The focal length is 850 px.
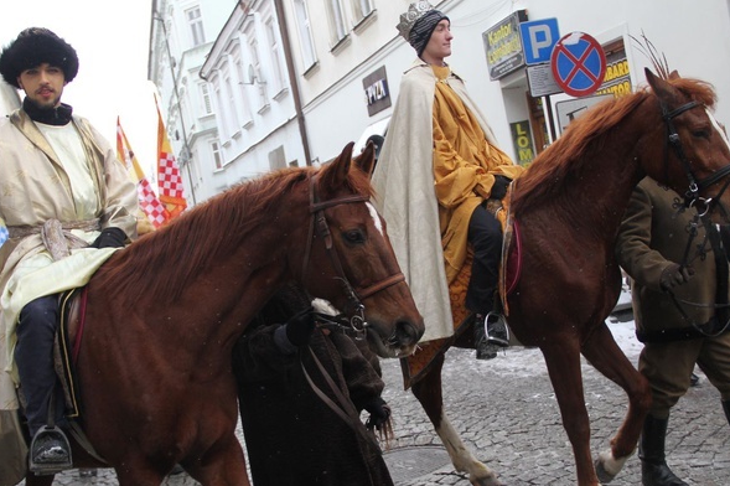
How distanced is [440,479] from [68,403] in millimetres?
2469

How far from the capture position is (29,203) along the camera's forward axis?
374cm

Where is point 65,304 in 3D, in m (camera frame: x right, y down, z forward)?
(-1.15, 0.23, 3.24)

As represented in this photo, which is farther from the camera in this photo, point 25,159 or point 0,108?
point 0,108

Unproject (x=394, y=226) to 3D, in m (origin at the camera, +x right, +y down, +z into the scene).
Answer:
(0.15, -0.09, 4.44)

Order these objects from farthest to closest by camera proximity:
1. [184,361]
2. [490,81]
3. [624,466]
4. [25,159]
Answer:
[490,81]
[624,466]
[25,159]
[184,361]

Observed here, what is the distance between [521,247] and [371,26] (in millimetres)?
14878

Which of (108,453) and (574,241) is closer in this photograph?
(108,453)

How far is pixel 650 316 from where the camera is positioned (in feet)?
13.6

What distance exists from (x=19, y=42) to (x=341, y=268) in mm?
2122

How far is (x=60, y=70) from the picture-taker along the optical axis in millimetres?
4027

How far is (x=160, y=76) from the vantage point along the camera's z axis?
205 ft

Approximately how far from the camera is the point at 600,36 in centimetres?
1105

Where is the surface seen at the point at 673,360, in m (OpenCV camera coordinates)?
(1.48, 0.56, 4.08)

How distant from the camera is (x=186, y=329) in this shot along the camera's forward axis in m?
3.01

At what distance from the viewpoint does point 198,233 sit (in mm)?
3082

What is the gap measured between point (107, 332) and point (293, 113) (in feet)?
72.0

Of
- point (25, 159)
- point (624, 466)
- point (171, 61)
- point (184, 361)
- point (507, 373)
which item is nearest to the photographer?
point (184, 361)

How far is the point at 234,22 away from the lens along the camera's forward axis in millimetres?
28819

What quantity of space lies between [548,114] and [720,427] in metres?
6.51

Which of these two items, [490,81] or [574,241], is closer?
[574,241]

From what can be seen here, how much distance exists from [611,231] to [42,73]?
9.02ft

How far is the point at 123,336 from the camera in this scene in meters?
3.06
